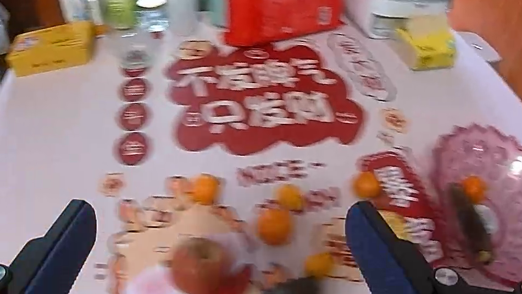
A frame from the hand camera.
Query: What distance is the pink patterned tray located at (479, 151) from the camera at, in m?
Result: about 0.417 m
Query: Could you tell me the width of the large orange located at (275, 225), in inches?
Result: about 1.7 in
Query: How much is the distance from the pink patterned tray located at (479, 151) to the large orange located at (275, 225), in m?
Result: about 0.363 m
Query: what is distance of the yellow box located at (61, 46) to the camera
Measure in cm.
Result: about 61.3 cm
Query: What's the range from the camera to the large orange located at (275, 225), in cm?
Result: about 36.9 cm
